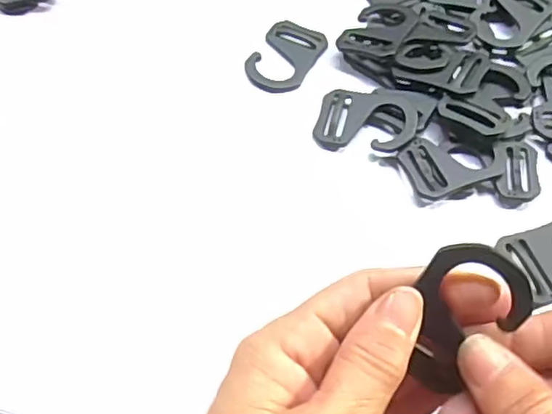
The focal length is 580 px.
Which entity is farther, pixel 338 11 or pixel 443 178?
pixel 338 11

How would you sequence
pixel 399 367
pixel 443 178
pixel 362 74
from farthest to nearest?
pixel 362 74 → pixel 443 178 → pixel 399 367

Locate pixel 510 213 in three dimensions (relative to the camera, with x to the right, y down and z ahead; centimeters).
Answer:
(11.1, 0.3, 27.4)

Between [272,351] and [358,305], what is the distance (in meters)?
0.031

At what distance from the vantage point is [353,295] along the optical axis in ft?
0.598

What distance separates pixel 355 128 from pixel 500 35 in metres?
0.111

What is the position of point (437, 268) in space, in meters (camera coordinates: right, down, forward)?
(0.050, 0.019, 0.177)

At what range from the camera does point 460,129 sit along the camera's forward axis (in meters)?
0.291

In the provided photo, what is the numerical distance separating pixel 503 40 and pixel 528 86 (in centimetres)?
4.2

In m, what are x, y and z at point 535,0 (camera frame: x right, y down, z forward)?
(0.149, -0.118, 0.330)

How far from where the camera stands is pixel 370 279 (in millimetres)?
184

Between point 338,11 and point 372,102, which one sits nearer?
point 372,102

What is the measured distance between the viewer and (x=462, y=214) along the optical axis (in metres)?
0.273

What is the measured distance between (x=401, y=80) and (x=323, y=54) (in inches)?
1.84

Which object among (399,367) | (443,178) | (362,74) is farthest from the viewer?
(362,74)

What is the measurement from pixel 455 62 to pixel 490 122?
0.141ft

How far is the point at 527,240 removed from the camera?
0.263 m

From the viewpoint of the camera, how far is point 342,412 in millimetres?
155

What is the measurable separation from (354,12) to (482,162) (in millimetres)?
120

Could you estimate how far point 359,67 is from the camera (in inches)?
12.57

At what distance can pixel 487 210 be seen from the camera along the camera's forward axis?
0.275 metres

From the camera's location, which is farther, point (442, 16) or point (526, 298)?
point (442, 16)

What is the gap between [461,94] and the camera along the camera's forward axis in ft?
0.959
